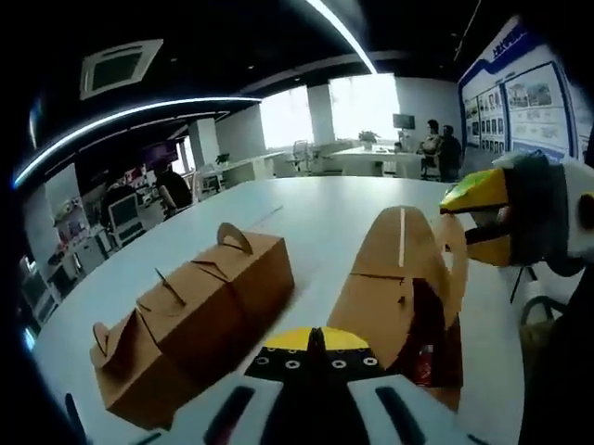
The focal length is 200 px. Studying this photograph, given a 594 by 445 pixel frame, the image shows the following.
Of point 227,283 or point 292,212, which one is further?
point 292,212

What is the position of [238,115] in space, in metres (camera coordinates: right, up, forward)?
(-2.049, 3.474, 4.444)

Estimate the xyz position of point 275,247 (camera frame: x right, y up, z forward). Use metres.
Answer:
(-0.045, -0.011, 0.241)

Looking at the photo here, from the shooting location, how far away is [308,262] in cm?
33.9

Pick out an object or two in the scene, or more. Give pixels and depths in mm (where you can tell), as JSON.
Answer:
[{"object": "white table", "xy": [316, 204], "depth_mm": 606}, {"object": "opened brown paper box", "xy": [393, 278]}, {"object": "chair", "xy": [538, 311]}, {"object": "curved flap handle", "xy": [454, 254]}]

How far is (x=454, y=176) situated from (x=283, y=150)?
3969 millimetres

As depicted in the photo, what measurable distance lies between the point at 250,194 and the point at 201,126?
5226 millimetres

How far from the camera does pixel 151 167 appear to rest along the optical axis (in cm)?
192.6

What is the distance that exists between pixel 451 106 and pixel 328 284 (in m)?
4.640

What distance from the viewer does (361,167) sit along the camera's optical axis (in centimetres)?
257.7

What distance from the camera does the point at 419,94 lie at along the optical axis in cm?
277.8

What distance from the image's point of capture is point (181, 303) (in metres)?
0.155

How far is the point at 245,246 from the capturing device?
0.740 ft

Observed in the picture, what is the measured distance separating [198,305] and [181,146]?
6.530m

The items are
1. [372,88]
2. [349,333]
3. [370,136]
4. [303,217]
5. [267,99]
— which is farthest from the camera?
[267,99]

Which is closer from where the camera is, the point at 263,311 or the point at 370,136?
the point at 263,311

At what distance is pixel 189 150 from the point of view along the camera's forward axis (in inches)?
180.05

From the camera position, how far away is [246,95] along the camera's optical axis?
3.658 meters
